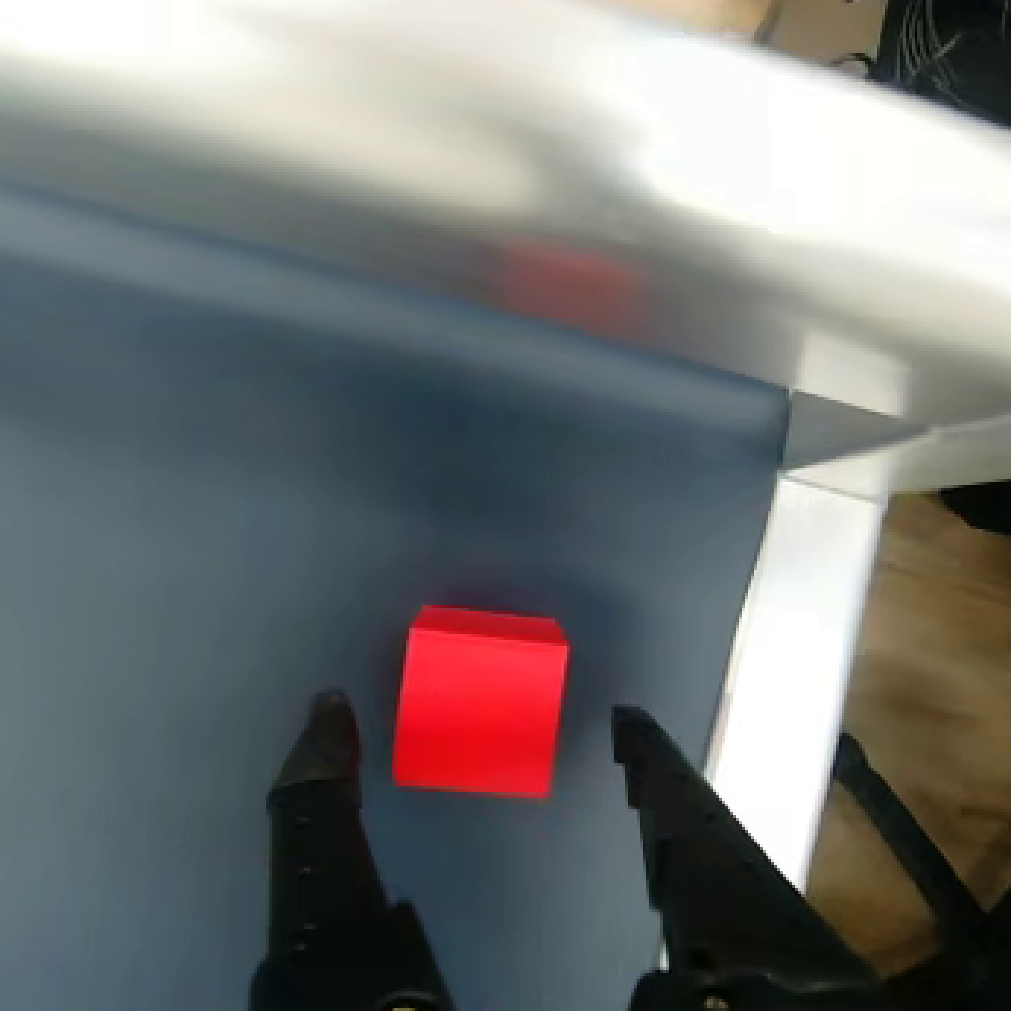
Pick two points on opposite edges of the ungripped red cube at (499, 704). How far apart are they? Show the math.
Actual size ≈ 3.3 cm
Edges: (398, 693), (558, 711)
Size in the image = √((558 - 398)² + (711 - 693)²) = 161 px
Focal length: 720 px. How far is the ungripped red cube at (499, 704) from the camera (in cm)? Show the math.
Distance from the camera = focal length · actual size / size in the image = 720 · 3.3 / 161 = 14.8 cm
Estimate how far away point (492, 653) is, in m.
0.150
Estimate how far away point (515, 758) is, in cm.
15.1
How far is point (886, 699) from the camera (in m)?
0.988
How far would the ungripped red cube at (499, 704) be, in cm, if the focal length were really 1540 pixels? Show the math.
Distance from the camera = focal length · actual size / size in the image = 1540 · 3.3 / 161 = 31.6 cm
